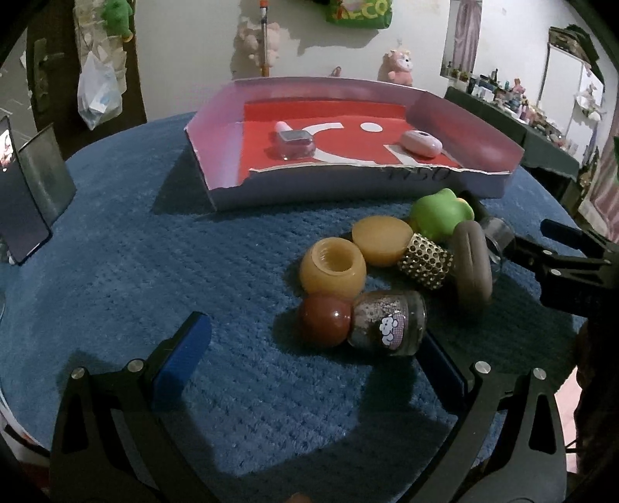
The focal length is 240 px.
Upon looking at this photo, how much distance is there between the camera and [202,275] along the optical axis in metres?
0.13

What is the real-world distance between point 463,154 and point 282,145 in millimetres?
249

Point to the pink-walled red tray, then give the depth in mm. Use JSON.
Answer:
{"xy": [228, 193], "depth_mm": 150}

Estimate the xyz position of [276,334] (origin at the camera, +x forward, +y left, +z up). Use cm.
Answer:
(11.0, 1.5, -4.2)

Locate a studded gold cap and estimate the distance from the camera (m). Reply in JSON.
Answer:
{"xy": [425, 261], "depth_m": 0.117}

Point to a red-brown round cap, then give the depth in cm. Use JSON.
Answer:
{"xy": [325, 320], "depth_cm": 9.4}

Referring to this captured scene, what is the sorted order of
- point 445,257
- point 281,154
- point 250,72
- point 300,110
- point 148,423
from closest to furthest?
point 148,423 → point 445,257 → point 281,154 → point 300,110 → point 250,72

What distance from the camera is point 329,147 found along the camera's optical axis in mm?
249

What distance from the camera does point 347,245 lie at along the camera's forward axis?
0.13 m

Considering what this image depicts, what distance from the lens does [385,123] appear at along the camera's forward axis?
12.47 inches

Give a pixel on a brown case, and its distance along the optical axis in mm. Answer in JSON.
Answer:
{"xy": [471, 266], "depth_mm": 95}

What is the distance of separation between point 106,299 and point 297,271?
129 millimetres

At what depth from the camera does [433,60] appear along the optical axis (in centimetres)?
96.8

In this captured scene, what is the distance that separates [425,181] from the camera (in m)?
0.17

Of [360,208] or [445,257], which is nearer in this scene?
[445,257]

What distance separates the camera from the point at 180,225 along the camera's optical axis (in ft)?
0.52

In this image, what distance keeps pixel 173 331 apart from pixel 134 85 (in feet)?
4.44

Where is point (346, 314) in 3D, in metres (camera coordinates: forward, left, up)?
(0.097, -0.017, -0.028)

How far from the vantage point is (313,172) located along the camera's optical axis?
0.14 metres

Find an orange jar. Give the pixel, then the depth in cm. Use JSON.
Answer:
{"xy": [332, 269], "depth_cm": 12.4}

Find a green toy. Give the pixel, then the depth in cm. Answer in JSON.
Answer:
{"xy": [441, 213], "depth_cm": 13.2}

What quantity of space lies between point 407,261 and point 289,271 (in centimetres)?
6.7

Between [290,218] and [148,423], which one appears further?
[290,218]
